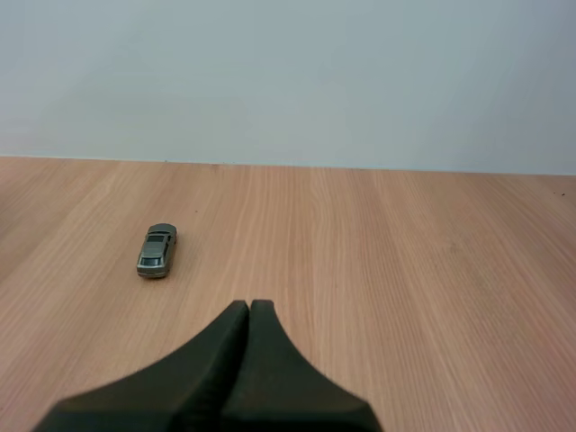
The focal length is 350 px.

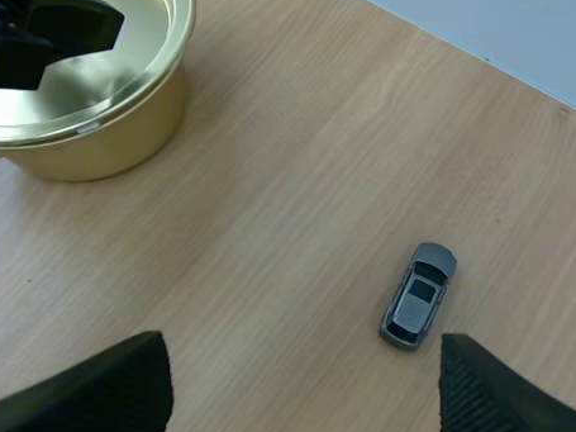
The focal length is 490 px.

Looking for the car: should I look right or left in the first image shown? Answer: left
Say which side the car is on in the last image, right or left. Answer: right
